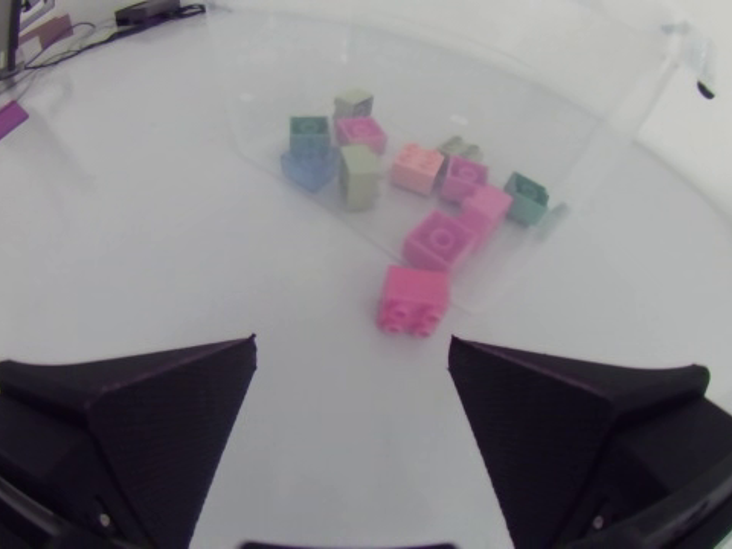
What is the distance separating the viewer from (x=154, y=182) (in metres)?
0.23

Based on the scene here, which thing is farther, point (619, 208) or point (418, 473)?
point (619, 208)

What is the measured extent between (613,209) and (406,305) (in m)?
0.28

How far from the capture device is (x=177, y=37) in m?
0.50

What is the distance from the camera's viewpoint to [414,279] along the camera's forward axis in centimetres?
16.9

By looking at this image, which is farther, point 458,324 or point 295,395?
point 458,324

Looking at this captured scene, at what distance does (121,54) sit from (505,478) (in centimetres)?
80.3

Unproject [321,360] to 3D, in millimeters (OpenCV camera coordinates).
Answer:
(-22, 44, 171)

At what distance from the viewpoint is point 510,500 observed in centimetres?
6.6

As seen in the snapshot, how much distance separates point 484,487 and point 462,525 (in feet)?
0.07

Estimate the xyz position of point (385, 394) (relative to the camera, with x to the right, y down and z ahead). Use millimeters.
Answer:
(10, 59, 164)

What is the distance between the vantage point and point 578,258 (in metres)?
0.24

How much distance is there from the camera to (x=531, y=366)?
66mm

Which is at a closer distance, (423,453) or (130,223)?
(423,453)

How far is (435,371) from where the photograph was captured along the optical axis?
17.4cm

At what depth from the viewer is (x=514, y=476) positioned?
0.215 ft

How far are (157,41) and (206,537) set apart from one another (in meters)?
0.78

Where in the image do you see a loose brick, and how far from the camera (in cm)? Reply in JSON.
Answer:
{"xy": [414, 298], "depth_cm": 16.3}
